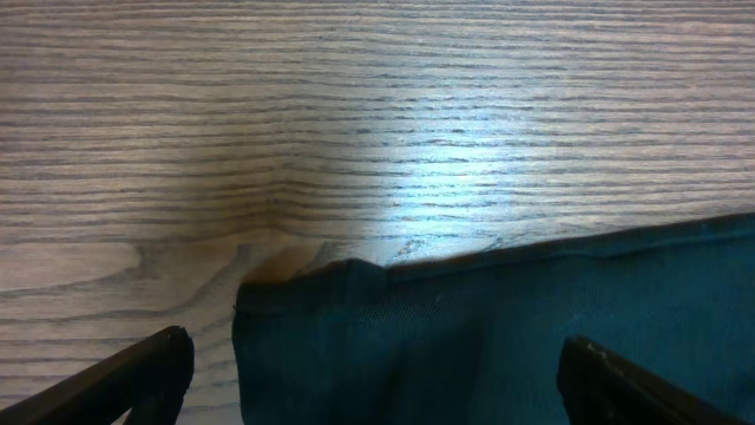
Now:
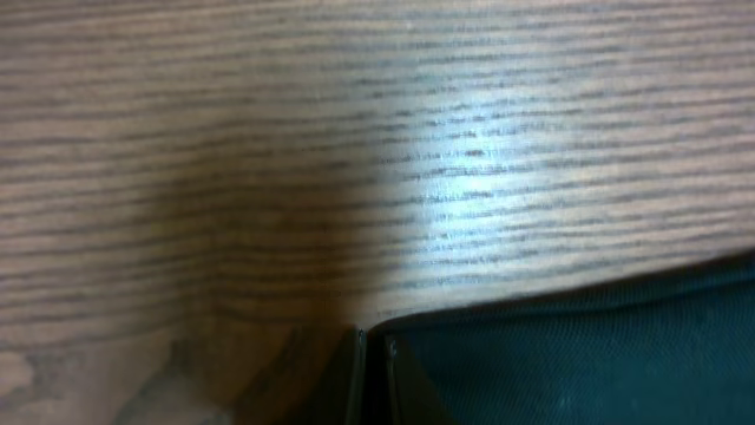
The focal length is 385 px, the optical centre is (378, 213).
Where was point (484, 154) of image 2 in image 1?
[464, 132]
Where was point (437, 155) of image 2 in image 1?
[432, 130]
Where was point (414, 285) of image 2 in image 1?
[409, 218]
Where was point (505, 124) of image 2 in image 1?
[481, 113]
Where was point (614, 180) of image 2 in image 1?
[552, 157]
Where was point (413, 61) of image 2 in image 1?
[420, 65]
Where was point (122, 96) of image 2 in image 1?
[218, 71]
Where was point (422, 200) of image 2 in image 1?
[420, 160]
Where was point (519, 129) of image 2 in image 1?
[491, 117]
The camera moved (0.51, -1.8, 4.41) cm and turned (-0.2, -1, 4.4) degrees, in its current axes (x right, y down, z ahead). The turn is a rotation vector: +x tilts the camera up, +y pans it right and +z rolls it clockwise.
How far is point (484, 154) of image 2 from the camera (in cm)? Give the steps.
Match in image 1: (464, 132)
Lens distortion: small
Without the rotation = (464, 132) rotated by (0.2, 1, -4.4) degrees = (465, 124)
Disparity in y = 124 − 154 = -30 px
Pixels from centre = 124 − 213 = -89 px
Depth = (focal length × move down − pixels from centre × move ahead) / disparity = (385 × (-1.8) − (-89) × 4.41) / (-30) = (-693 − (-392.49)) / (-30) = -300.51 / (-30) = 10.0 cm
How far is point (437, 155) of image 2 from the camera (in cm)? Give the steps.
Match in image 1: (432, 130)
Lens distortion: small
Without the rotation = (432, 130) rotated by (0.2, 1, -4.4) degrees = (432, 124)
Disparity in y = 124 − 155 = -31 px
Pixels from centre = 124 − 213 = -89 px
Depth = (focal length × move down − pixels from centre × move ahead) / disparity = (385 × (-1.8) − (-89) × 4.41) / (-31) = (-693 − (-392.49)) / (-31) = -300.51 / (-31) = 9.7 cm
